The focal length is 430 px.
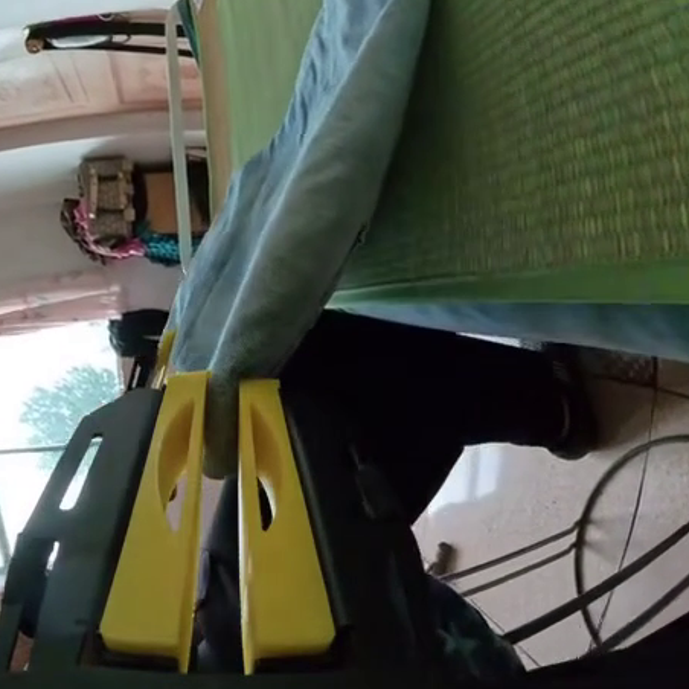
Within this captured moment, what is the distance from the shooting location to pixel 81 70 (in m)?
1.44

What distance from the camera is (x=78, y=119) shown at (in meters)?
1.91

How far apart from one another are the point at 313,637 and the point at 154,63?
2.15 metres

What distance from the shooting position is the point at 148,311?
10.493ft

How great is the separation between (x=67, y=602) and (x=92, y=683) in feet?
0.06

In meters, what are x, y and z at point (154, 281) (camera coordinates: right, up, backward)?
(-1.504, 0.540, -3.213)

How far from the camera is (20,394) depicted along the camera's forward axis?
9.743 ft

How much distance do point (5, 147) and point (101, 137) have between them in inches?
22.37

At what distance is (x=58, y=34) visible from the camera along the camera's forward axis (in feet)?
3.40

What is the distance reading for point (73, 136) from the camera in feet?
6.30

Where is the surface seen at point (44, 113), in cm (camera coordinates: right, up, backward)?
(-146.8, 129.5, -171.4)

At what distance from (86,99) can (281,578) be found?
2.42 metres

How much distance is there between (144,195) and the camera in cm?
248.2

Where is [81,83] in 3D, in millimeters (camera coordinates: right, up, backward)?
(-1117, 1277, -1546)

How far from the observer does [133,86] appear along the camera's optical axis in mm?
1719

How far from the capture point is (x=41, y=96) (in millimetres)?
1534
